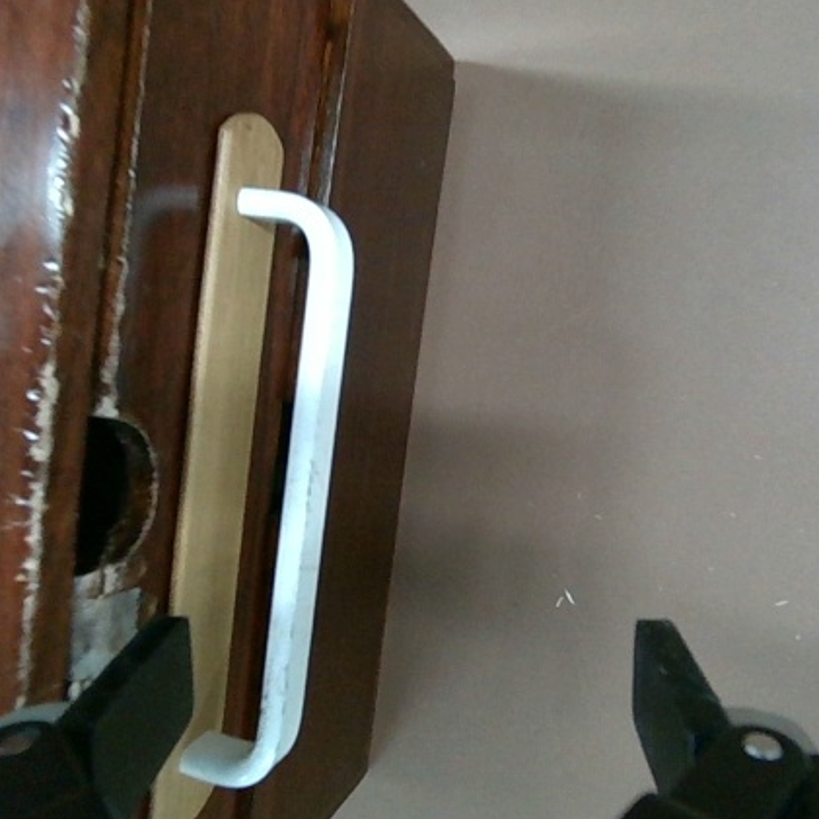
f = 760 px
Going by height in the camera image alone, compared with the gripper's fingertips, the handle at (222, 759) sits lower.
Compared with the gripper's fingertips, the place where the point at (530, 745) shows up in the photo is lower.
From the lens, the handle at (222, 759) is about 20.9 centimeters away.
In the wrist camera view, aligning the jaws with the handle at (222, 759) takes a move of 5.6 centimeters to the left and 4.9 centimeters down.
